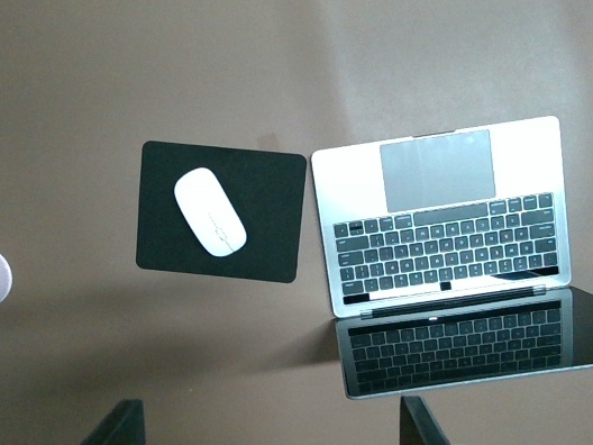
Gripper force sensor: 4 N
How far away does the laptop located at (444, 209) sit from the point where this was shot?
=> 53.7cm
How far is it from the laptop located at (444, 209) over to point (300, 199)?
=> 17.8cm
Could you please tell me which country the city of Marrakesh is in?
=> It's in Morocco.
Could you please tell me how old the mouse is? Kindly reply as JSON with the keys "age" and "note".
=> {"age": null, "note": "The photo can't show how old the mouse is."}
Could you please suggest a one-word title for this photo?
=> Workspace
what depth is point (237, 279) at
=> 55.6cm
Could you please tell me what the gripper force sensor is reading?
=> It reads 4 N.
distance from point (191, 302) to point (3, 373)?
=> 27.5cm
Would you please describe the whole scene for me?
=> An open silver laptop with black keys lies on a plain brownish surface, its screen reflecting the keyboard. Beside it, a white mouse rests on a dark mouse pad with rounded corners. Part of a pale, rounded object shows at the left edge, and two dark gripper fingers appear at the bottom.
